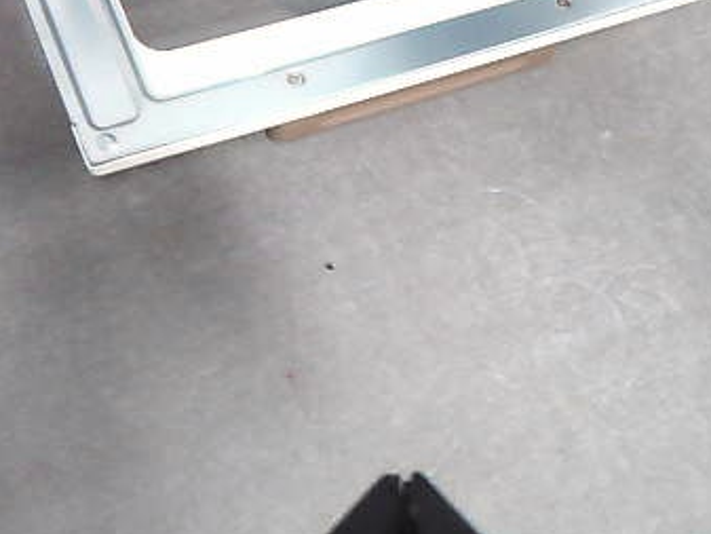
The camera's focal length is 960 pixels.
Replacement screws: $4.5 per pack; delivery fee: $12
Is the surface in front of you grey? Yes, the surface is grey.
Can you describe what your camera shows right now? I see a mostly empty grey surface with some faint scuffs and small specks on it. At the top is part of a white and metallic frame with rounded inner corners and screws, with a brown strip along its lower edge. The dark tip of what looks like my gripper shows at the bottom.
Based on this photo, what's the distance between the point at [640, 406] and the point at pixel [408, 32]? 0.180 m
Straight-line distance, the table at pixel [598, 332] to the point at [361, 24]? 0.160 m
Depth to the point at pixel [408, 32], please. 0.388 m
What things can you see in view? I can see a grey surface, part of a white and metallic frame with screws, a brown strip beside it, and a dark gripper tip.
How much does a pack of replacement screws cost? A pack of replacement screws costs $4.5.
